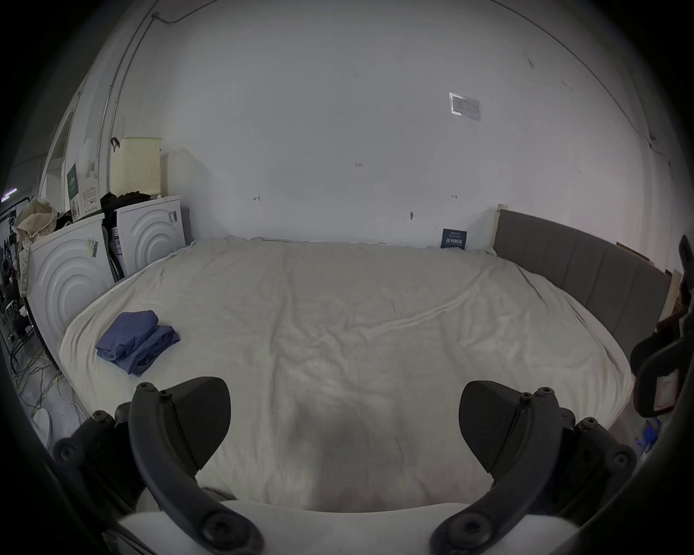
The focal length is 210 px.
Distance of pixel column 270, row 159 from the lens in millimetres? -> 1078 millimetres
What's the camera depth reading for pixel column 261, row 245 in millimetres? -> 1019 millimetres
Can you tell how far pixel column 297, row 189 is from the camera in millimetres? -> 1149 millimetres
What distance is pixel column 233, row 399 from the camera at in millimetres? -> 253 millimetres
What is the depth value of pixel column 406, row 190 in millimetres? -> 1120 millimetres
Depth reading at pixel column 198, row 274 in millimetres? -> 644 millimetres
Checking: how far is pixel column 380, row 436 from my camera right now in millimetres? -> 225 millimetres
